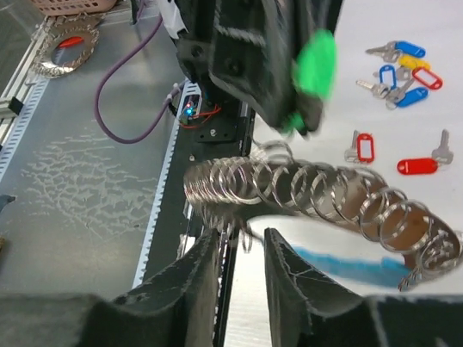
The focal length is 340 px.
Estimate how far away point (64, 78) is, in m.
0.714
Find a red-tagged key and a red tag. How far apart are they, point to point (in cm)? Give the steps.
Red-tagged key: pixel (413, 165), depth ≈ 43.3 cm
Red tag: pixel (365, 143), depth ≈ 46.6 cm
Difference across the image ≈ 6.1 cm
Depth difference = 46.6 - 43.3 = 3.3 cm
Total distance = √(difference across the image² + depth difference²) = √(6.1² + 3.3²) = 6.9 cm
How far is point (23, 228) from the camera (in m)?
0.551
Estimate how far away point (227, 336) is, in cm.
40.0
